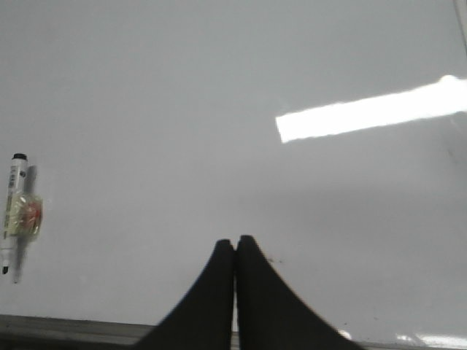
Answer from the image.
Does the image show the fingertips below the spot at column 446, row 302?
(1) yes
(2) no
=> 2
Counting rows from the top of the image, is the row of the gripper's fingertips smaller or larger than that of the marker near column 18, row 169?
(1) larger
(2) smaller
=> 1
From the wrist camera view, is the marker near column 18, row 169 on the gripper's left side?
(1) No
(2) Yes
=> 2
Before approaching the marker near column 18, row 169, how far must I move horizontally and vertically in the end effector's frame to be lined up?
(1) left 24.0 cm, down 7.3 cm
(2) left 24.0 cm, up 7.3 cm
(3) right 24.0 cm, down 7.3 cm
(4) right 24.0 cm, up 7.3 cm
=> 1
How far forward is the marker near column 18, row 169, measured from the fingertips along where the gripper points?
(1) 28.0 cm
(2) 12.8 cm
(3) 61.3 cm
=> 1
